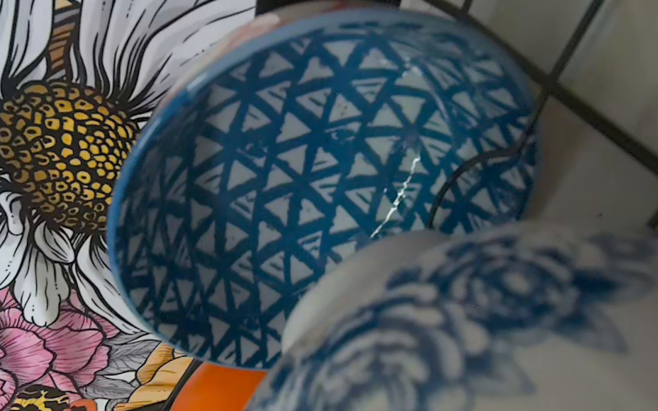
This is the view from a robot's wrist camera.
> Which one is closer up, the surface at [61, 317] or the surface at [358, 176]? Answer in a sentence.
It looks like the surface at [358, 176] is nearer.
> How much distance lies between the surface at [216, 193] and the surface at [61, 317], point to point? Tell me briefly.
Estimated: 27.3 cm.
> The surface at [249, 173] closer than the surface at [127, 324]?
Yes
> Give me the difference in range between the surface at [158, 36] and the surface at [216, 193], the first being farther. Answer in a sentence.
The surface at [158, 36] sits 11.4 cm further back.
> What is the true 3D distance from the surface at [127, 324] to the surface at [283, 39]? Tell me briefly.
~34.8 cm
